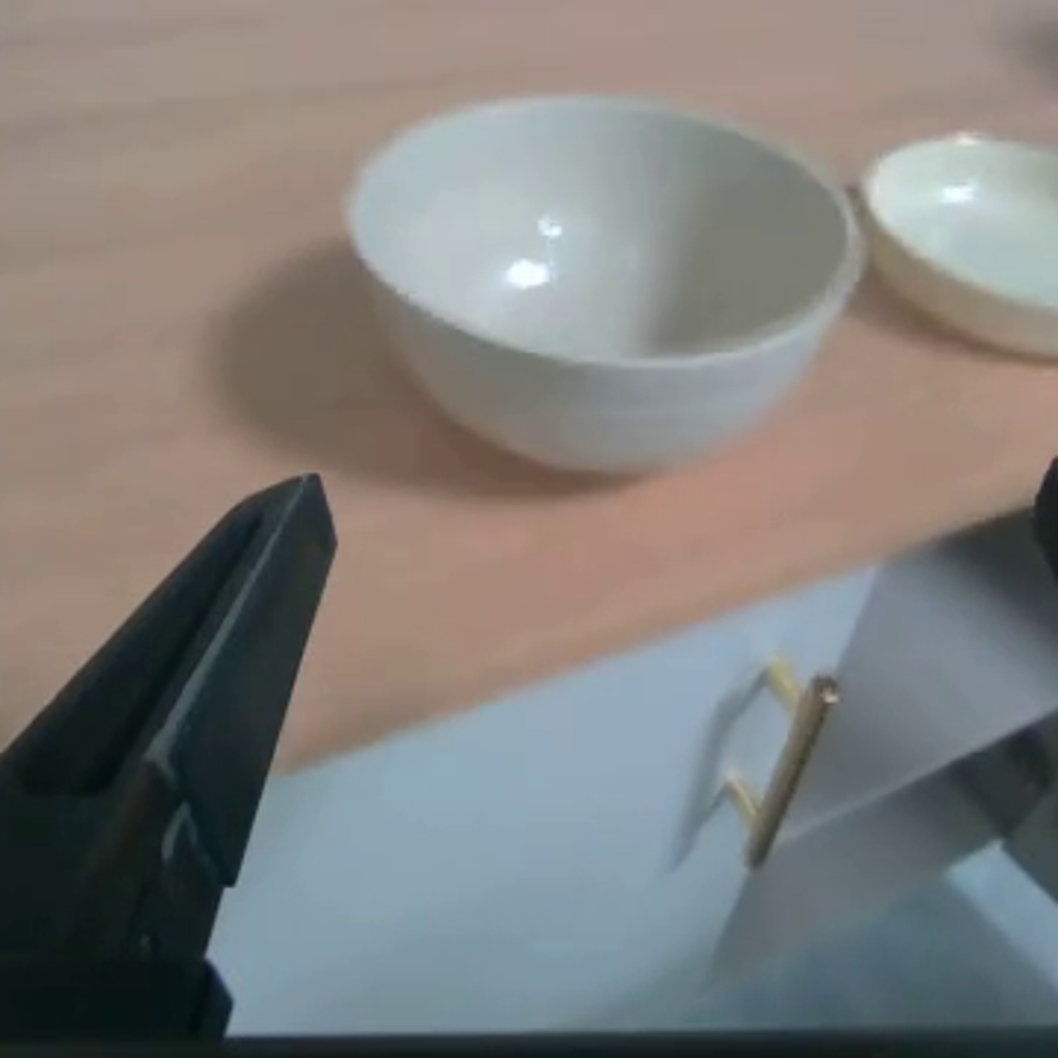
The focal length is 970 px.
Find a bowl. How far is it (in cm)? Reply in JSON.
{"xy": [609, 251], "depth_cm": 34.5}
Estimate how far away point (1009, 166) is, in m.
0.442
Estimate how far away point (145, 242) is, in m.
0.372
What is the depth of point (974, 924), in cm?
96.0
